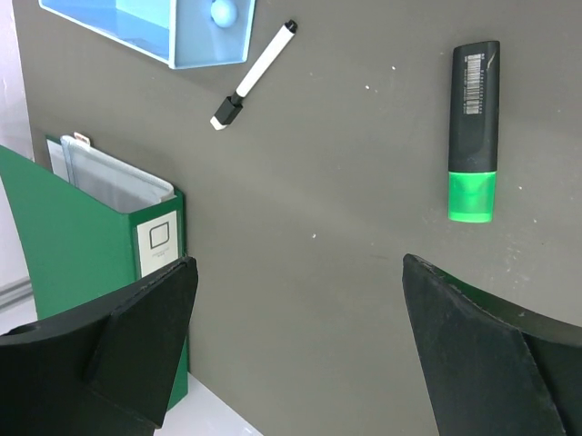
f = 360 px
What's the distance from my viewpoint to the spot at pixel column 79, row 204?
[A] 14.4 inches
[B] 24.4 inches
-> A
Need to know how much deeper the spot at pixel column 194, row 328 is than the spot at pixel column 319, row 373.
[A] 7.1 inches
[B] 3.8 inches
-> B
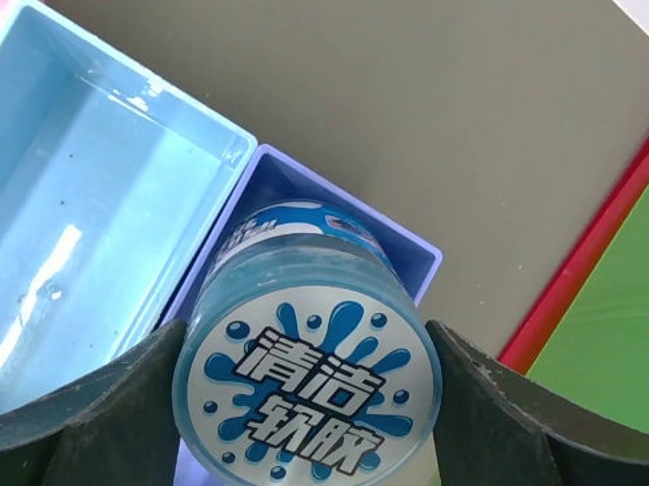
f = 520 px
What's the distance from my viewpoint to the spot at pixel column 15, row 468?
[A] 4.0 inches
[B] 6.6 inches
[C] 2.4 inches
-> C
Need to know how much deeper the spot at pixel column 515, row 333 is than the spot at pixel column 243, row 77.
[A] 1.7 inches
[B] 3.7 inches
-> A
